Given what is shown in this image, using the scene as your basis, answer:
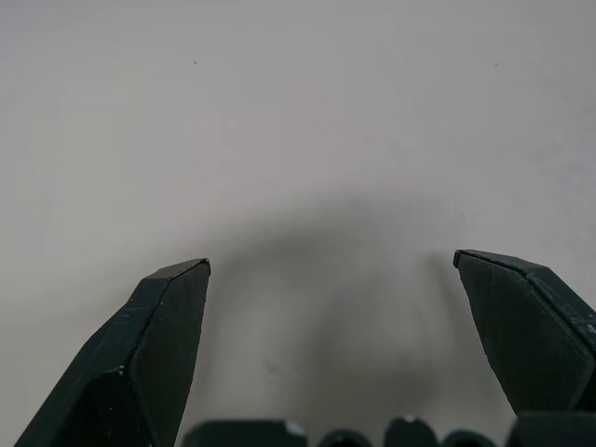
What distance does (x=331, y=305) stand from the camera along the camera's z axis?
114mm

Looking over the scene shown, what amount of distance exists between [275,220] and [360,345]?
0.168 feet

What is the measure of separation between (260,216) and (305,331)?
0.04 m

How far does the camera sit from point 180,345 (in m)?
0.08

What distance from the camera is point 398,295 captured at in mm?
114

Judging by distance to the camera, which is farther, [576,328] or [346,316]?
[346,316]

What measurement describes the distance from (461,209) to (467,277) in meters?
0.04

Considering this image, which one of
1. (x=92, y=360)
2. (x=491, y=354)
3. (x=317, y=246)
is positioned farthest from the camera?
(x=317, y=246)

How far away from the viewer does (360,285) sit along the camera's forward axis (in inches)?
4.60

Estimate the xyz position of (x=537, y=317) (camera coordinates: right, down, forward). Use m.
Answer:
(0.047, 0.018, 0.070)

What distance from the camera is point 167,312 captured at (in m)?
0.07

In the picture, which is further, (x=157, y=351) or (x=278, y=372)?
(x=278, y=372)

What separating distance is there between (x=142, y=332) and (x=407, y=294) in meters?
0.08

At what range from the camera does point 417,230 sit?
12.4cm

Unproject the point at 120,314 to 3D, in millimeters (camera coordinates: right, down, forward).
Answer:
(-33, 17, 68)

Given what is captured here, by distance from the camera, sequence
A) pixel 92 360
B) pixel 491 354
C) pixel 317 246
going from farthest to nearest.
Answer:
pixel 317 246
pixel 491 354
pixel 92 360

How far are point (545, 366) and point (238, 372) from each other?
0.08m

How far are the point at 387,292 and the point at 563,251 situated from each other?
0.196ft

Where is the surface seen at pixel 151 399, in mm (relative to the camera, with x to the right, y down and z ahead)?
(-26, 31, 64)

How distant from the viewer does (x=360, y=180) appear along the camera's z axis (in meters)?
0.14

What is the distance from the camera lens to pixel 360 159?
0.14 metres

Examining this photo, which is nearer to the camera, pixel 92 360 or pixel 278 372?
pixel 92 360

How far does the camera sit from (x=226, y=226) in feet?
0.43
